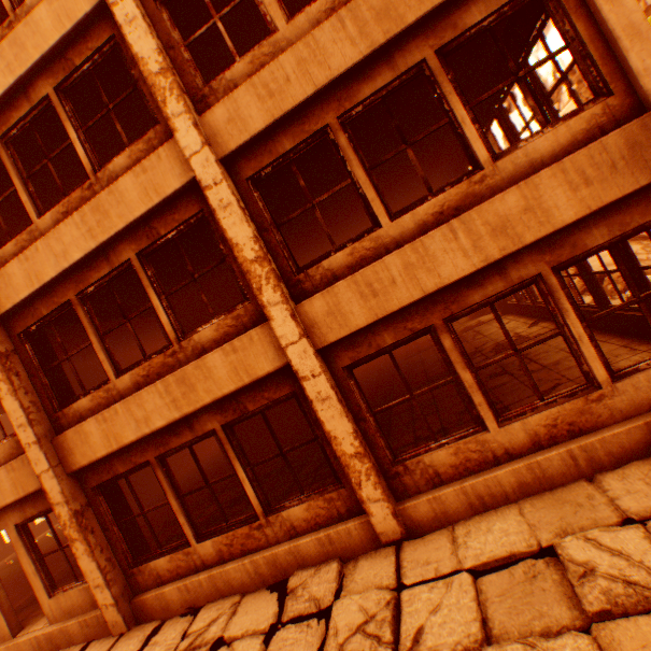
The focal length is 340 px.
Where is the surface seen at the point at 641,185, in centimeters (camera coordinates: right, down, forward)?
(346, -153, 381)

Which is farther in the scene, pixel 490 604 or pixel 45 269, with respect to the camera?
pixel 45 269

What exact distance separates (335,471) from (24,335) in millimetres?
5968

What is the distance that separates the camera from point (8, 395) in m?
5.83

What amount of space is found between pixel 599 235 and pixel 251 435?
399 inches

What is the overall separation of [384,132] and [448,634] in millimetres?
7823

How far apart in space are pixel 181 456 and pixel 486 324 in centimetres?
1378

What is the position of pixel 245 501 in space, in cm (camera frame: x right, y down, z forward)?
(-178, 393, 767)

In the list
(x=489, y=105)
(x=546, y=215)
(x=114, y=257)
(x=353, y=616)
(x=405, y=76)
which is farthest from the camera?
(x=489, y=105)

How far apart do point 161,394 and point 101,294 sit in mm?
3937

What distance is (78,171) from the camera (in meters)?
8.10

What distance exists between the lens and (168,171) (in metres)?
5.00

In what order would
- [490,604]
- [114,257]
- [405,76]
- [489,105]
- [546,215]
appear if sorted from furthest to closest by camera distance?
1. [489,105]
2. [114,257]
3. [405,76]
4. [546,215]
5. [490,604]

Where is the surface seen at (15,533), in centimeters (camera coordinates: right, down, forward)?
(-589, 395, 649)

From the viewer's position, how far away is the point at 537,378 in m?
6.45

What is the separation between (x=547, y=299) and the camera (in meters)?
4.28

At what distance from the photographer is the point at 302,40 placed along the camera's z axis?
14.5 ft

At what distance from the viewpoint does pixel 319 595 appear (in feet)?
14.4

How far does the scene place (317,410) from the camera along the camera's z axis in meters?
4.77

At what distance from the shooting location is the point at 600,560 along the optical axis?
3035mm

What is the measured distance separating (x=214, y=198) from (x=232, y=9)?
106 inches

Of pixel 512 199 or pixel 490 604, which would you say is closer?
pixel 490 604

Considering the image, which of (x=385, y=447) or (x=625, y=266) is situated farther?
(x=625, y=266)
